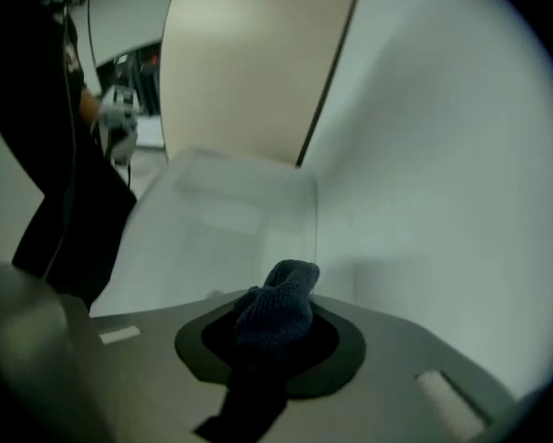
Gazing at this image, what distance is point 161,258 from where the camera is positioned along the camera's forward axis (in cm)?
37.0

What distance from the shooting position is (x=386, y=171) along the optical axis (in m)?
0.159

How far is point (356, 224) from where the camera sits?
20.7 centimetres

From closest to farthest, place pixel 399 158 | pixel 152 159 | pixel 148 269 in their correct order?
pixel 399 158, pixel 148 269, pixel 152 159

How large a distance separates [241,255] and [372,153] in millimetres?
422

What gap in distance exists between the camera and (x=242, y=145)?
0.759 m

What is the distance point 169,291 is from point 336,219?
1.696 ft

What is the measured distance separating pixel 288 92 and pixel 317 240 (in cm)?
68.3

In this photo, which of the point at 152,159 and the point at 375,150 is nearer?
the point at 375,150

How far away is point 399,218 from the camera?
0.128 metres

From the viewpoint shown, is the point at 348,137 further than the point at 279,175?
No

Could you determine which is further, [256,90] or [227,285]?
[256,90]

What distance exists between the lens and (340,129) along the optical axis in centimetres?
33.1

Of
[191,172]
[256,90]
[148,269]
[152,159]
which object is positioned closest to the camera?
[148,269]

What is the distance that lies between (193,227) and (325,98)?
79.4cm

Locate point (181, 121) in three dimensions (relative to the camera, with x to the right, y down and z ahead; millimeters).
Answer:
(-586, -616, 658)

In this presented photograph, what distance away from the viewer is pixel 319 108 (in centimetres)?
55.9

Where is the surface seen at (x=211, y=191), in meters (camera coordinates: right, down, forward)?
(-0.214, -0.098, 0.431)

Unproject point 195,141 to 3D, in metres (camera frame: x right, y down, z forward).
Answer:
(-0.520, -0.516, 0.757)

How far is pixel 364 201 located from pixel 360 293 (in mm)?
135

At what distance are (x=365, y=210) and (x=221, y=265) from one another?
1.340 ft

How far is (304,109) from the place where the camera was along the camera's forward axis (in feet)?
1.879

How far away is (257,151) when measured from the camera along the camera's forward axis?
2.537 feet
